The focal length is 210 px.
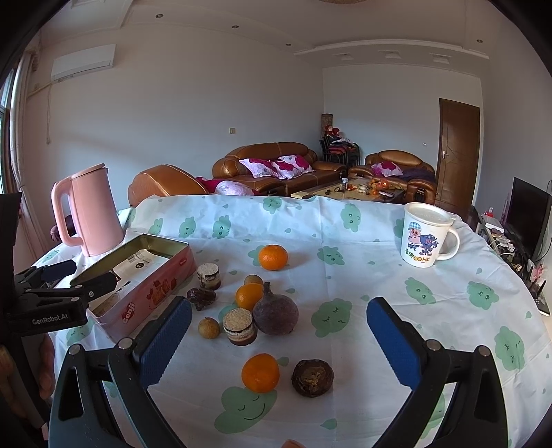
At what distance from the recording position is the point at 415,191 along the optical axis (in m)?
2.624

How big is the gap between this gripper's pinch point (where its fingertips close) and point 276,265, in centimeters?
19.7

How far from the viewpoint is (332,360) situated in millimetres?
187

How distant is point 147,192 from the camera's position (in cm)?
134.6

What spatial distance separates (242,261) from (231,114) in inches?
115.57

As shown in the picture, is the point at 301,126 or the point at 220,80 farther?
the point at 301,126

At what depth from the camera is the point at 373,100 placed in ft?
10.785

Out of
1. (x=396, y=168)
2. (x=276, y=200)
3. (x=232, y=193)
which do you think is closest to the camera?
(x=276, y=200)

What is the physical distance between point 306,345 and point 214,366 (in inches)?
3.99

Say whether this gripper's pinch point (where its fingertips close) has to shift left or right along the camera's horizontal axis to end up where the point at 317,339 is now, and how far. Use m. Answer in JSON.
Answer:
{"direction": "right", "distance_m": 0.042}

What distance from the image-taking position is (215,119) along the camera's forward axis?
2.456 m

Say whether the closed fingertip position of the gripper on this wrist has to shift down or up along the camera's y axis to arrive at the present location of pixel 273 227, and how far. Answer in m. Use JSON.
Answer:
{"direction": "up", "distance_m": 0.058}

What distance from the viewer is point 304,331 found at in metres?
0.225

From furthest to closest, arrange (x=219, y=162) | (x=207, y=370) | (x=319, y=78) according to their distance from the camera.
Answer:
(x=319, y=78) → (x=219, y=162) → (x=207, y=370)

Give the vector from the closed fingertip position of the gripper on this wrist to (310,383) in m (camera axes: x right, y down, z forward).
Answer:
(0.026, 0.087, 0.018)

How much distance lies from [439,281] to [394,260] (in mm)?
95

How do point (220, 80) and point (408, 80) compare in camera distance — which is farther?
point (408, 80)

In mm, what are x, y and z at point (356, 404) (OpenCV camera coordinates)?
(70, 151, 137)

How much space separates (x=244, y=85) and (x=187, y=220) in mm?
3080

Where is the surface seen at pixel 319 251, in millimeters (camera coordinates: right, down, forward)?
(76, 25, 384)

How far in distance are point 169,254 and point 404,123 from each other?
4381 mm

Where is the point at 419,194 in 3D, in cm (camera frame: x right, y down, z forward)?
(210.5, -64.0, 262.3)

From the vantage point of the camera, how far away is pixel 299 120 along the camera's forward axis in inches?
142.22

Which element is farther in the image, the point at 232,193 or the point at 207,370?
the point at 232,193

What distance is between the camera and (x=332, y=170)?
3.310 metres

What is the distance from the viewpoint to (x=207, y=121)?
7.816 ft

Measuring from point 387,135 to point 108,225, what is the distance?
4414mm
